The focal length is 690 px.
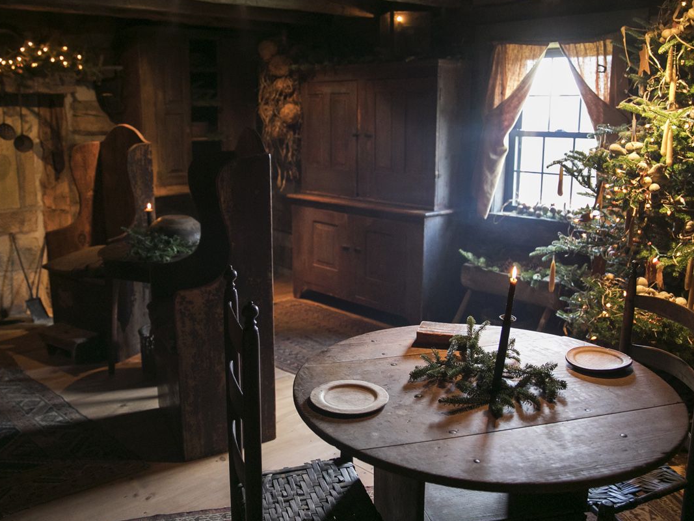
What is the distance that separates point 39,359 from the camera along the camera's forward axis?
14.6ft

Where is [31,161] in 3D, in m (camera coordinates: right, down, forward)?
(-2.54, -0.80, 5.39)

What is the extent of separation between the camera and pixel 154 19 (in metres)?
5.54

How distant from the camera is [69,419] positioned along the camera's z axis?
11.8 ft

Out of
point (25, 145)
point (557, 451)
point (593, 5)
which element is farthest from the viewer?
point (25, 145)

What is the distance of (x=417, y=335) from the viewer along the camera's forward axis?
2.52 m

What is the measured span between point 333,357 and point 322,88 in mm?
3626

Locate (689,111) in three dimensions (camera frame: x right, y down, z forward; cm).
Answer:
(157, -68, 325)

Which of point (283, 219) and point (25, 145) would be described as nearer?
point (25, 145)

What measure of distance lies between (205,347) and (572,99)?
9.88ft

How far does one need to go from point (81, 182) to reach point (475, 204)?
288 cm

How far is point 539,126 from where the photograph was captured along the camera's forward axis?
4.89 m

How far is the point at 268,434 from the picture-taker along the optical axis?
340 centimetres

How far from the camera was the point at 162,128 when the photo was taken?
5.83 metres

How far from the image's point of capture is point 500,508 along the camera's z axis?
2072mm

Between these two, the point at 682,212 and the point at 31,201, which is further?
the point at 31,201

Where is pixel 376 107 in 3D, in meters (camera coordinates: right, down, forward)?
(0.22, -1.15, 5.19)

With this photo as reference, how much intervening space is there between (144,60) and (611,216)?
387cm

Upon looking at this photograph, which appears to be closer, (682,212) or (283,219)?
(682,212)

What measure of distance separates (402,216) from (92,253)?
2.19 metres

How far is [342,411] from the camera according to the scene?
1934 millimetres

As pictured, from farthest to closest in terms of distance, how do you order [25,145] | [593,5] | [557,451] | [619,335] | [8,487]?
[25,145] → [593,5] → [619,335] → [8,487] → [557,451]

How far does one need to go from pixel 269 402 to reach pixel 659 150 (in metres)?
2.22
